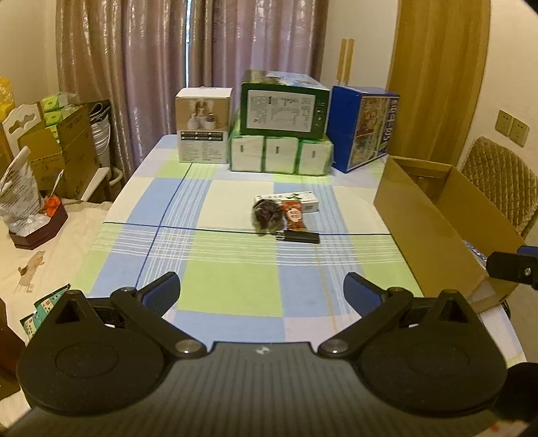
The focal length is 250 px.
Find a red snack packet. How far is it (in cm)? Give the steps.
Pixel: (292, 208)
Opposite edges: (290, 200), (296, 230)
Size in the image = sqrt((296 - 290)^2 + (230 - 200)^2) = 31 px
Physical size: about 6.0 cm
Distance = focal length * physical size / size in the image = 250 * 6.0 / 31 = 48.4 cm
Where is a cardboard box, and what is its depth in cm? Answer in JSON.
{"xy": [430, 208], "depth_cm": 34.1}
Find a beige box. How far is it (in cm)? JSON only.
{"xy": [202, 110], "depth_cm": 55.0}
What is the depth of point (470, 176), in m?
0.760
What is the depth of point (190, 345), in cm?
6.0
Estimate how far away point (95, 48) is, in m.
1.100
